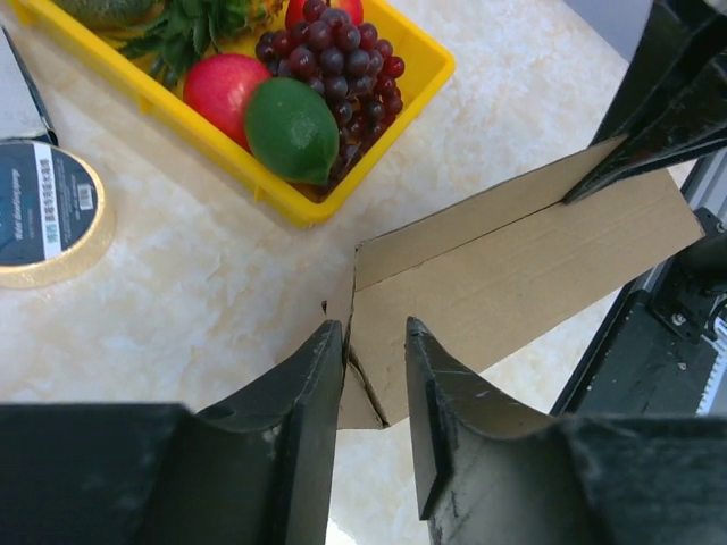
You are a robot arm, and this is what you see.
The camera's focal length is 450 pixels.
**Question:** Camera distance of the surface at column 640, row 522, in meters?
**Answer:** 0.029 m

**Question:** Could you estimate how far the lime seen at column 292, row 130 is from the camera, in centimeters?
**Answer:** 31.0 cm

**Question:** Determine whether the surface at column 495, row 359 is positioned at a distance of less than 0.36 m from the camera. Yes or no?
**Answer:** yes

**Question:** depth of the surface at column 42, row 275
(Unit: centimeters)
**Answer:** 30.9 cm

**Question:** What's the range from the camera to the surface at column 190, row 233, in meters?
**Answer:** 0.373 m

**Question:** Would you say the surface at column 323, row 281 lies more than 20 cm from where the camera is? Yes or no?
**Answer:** yes

